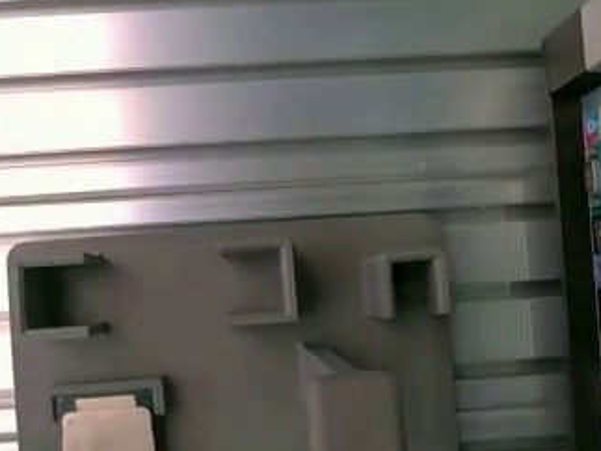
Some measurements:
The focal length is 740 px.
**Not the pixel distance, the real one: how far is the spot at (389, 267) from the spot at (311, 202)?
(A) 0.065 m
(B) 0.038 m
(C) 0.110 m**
A

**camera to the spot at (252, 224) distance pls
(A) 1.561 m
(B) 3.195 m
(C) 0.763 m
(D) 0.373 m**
D

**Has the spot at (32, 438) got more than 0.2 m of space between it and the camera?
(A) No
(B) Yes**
B

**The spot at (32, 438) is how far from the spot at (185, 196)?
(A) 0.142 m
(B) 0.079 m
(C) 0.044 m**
A

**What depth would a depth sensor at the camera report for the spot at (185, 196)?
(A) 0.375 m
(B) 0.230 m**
A

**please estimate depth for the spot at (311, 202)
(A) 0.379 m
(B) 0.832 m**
A

